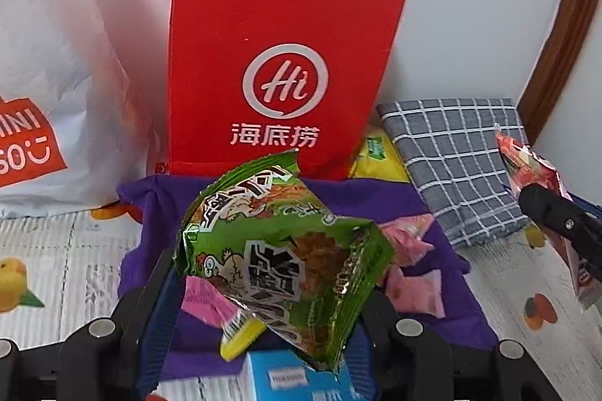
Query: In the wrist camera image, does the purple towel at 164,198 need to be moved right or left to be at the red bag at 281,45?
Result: right
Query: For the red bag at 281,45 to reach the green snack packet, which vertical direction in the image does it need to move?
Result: down
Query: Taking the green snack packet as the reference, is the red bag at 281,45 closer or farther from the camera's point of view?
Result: farther
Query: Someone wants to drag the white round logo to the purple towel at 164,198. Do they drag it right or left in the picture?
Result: left
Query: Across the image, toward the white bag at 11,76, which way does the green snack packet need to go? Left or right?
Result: left
